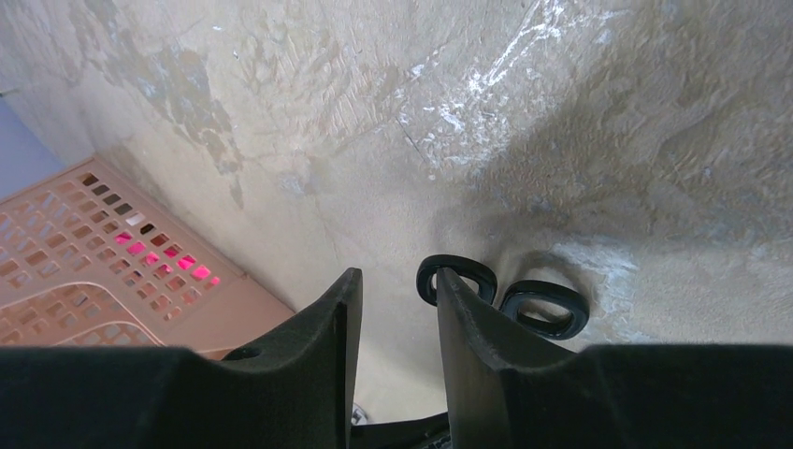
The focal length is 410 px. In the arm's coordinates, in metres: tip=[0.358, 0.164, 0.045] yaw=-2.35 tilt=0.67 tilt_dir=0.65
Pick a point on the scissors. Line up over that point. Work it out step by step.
Scissors: pixel (526, 290)
Going straight down, the gripper lands at: (447, 224)
Error right in the picture: about 0.039 m
Error up in the picture: about -0.005 m
Picture right, in the arm's axes = (cos(yaw), sin(yaw)) = (cos(-2.35), sin(-2.35)) = (-0.703, -0.711)
Picture up, in the arm's axes = (-sin(yaw), cos(yaw)) = (0.711, -0.703)
Move = error right * picture right + error up * picture up = 0.039 * (-0.703, -0.711) + (-0.005) * (0.711, -0.703) = (-0.031, -0.024) m
New position = tip + move = (0.358, 0.164) + (-0.031, -0.024) = (0.327, 0.140) m
Distance to move = sqrt((-0.031)^2 + (-0.024)^2) = 0.039 m
Lined up already (within 0.02 m)? 0.039 >= 0.02, so no
